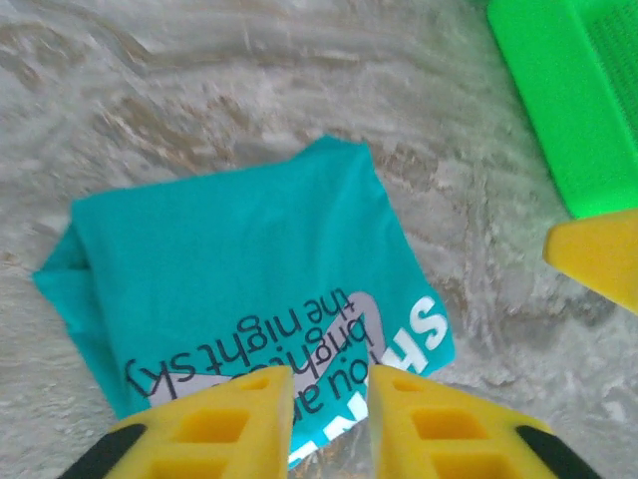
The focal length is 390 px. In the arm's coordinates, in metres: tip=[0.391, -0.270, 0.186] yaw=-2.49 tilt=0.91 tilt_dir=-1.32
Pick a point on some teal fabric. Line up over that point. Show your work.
Teal fabric: pixel (186, 284)
Where the gripper would land: (205, 387)
Offset right in the image ≈ -0.022 m
Offset up in the image ≈ 0.051 m
Image right, in the arm's axes = (cos(yaw), sin(yaw)) = (cos(-2.49), sin(-2.49)) = (-0.795, -0.606)
Image up, in the arm's axes = (-sin(yaw), cos(yaw)) = (0.606, -0.795)
Move = offset right × image right + offset up × image up = -0.022 × (-0.795, -0.606) + 0.051 × (0.606, -0.795) = (0.048, -0.027) m
Target = tip + move = (0.391, -0.270) + (0.048, -0.027) = (0.439, -0.297) m
Distance to move = √(0.048² + (-0.027)²) = 0.055 m
Lined up to begin with (within 0.02 m)? 0.055 ≥ 0.02, so no
